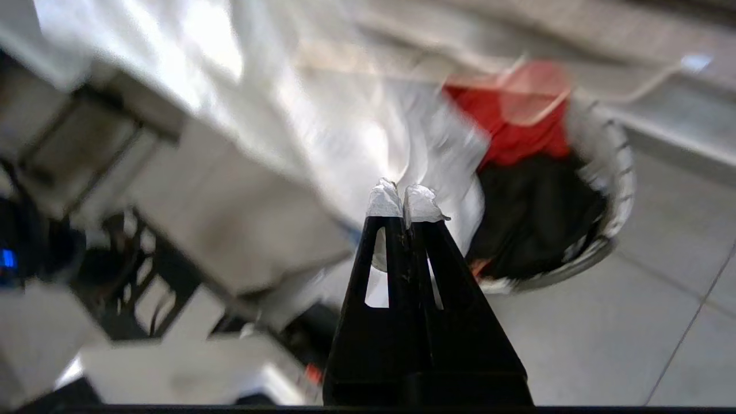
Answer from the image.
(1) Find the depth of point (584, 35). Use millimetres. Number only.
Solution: 669
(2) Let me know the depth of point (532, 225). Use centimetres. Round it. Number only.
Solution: 55
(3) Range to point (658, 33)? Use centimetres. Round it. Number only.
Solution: 62
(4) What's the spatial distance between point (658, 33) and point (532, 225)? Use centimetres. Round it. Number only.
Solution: 42
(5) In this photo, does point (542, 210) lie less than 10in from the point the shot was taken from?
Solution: no
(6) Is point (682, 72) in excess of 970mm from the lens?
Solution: no
